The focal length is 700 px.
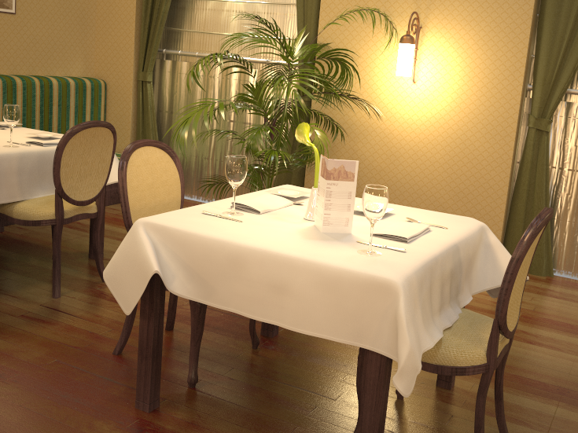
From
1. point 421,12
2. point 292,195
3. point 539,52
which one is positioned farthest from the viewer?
point 421,12

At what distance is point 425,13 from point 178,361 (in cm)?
322

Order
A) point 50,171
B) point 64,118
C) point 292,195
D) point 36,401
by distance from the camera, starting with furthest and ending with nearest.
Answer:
point 64,118
point 50,171
point 292,195
point 36,401

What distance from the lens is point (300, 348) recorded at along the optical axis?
3409 millimetres

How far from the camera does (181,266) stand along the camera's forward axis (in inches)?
97.5

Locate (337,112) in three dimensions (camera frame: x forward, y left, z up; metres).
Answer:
(5.52, -0.39, 0.83)

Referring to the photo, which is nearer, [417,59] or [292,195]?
[292,195]

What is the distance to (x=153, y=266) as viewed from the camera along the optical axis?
2374 millimetres

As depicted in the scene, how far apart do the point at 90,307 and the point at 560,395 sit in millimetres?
2355

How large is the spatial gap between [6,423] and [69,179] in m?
1.50

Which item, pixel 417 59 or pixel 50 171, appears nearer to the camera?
pixel 50 171

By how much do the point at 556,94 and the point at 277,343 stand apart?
2730 millimetres

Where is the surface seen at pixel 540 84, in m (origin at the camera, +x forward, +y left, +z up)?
(4.75, -1.76, 0.92)

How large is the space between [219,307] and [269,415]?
604mm

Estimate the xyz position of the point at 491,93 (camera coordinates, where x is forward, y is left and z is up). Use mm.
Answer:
(4908, -1456, 885)

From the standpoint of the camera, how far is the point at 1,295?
12.4ft

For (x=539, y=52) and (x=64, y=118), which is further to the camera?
(x=64, y=118)

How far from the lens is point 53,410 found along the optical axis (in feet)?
8.82

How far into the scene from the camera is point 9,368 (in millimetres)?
2990

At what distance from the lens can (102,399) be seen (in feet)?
9.17

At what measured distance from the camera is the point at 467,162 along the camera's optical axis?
16.6ft

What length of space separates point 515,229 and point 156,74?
3587 millimetres

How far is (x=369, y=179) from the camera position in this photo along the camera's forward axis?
548cm
